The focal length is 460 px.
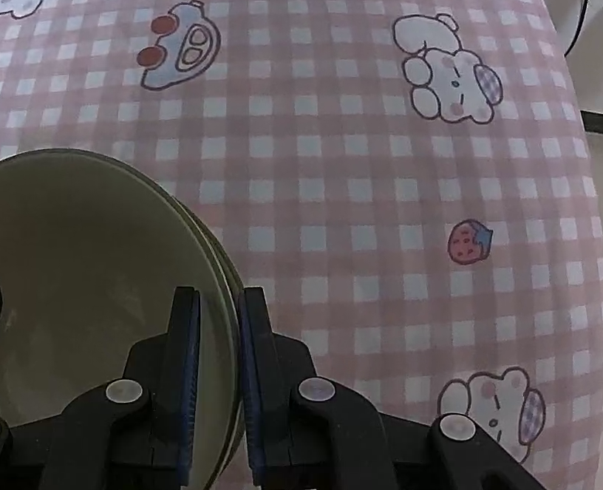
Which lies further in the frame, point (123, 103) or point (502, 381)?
point (123, 103)

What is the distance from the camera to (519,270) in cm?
21.8

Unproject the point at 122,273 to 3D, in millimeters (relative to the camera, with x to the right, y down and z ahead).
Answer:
(-57, 10, 139)

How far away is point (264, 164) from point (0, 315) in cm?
14.1

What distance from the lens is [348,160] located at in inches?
8.94

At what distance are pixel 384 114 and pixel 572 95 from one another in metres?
0.138

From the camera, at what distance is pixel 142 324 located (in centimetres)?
14.2

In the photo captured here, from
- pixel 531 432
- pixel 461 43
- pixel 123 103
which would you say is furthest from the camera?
pixel 461 43

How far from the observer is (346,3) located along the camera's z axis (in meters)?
0.254

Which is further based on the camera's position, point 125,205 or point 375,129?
point 375,129

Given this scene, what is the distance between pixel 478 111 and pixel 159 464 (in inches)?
9.48

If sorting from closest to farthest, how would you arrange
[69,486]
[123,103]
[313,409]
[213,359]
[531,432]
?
[69,486] < [313,409] < [213,359] < [531,432] < [123,103]

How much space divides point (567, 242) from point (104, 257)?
23.0 cm

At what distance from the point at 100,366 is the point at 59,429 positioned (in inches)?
3.56

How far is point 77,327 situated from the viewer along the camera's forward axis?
0.147m

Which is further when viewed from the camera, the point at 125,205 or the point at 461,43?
the point at 461,43

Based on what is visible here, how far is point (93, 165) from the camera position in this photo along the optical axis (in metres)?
0.122

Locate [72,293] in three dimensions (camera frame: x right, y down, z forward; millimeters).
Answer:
(-79, 19, 145)

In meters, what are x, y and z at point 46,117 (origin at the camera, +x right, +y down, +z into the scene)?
(-0.145, -0.072, 0.224)

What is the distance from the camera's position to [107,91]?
23.0 cm

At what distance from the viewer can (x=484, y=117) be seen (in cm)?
23.9

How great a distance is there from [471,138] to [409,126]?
37mm

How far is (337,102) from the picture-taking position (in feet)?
0.772
